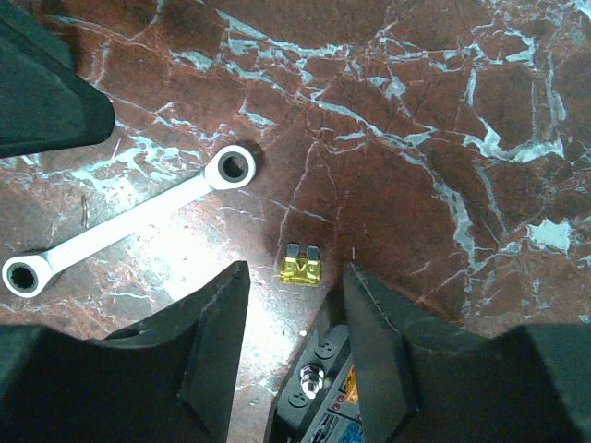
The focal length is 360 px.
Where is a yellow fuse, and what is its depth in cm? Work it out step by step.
Pixel: (300, 268)
Edges: (283, 262), (320, 266)
Apparent span = √((320 - 283)² + (266 - 262)²) = 37 px
Actual span ≈ 1.7 cm
Depth = focal length · actual span / apparent span = 360 · 1.7 / 37 = 16.5 cm
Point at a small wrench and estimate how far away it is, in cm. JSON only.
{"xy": [28, 274], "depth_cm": 17.8}
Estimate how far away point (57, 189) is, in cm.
17.0
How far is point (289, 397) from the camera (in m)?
0.176
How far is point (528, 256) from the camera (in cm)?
16.3
